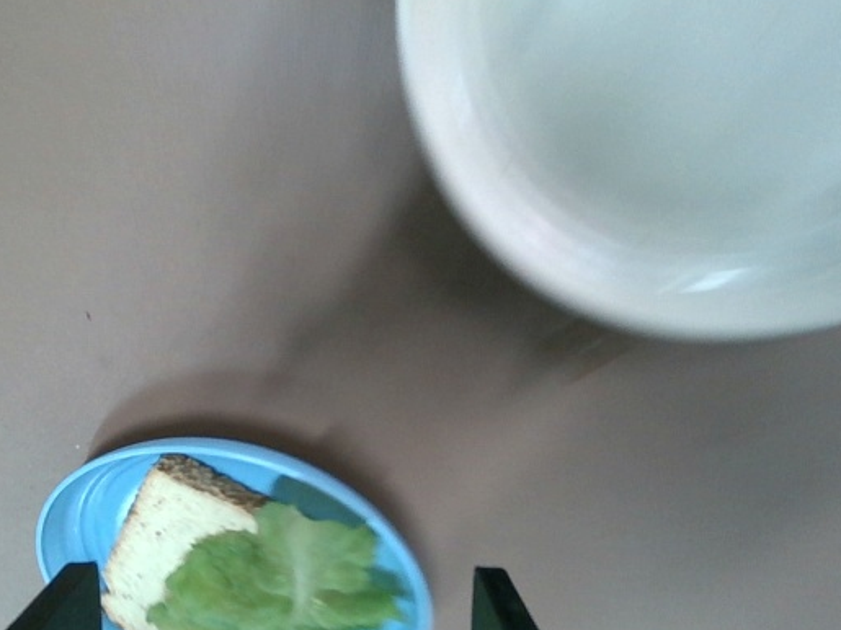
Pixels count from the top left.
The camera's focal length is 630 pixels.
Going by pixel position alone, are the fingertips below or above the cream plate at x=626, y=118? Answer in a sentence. In the image, the fingertips are below the cream plate at x=626, y=118.
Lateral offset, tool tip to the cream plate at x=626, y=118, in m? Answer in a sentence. The lateral offset of the cream plate at x=626, y=118 from the gripper fingertips is 0.101 m right.
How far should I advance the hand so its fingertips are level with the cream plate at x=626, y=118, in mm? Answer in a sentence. To be level with the cream plate at x=626, y=118, the gripper must still advance 42 mm.
